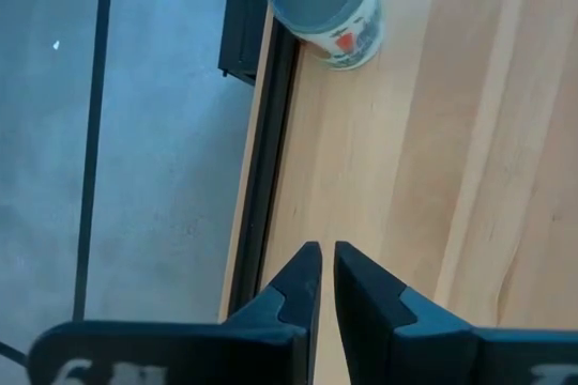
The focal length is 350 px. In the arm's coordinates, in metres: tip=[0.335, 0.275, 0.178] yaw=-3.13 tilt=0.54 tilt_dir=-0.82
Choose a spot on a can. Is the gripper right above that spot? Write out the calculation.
Can: at (329, 25)
Spot straight below the gripper: (392, 228)
Gap right in the image ≈ -0.025 m
Gap up in the image ≈ 0.127 m
Image right, in the arm's axes = (cos(yaw), sin(yaw)) = (cos(-3.13), sin(-3.13)) = (-1.000, -0.012)
Image up, in the arm's axes = (-sin(yaw), cos(yaw)) = (0.012, -1.000)
Move = gap right * image right + gap up * image up = -0.025 * (-1.000, -0.012) + 0.127 * (0.012, -1.000) = (0.027, -0.127) m
New position = tip + move = (0.335, 0.275) + (0.027, -0.127) = (0.362, 0.148) m
Distance to move = sqrt(0.027^2 + (-0.127)^2) = 0.130 m
Lined up (within 0.02 m)? 0.130 >= 0.02, so no
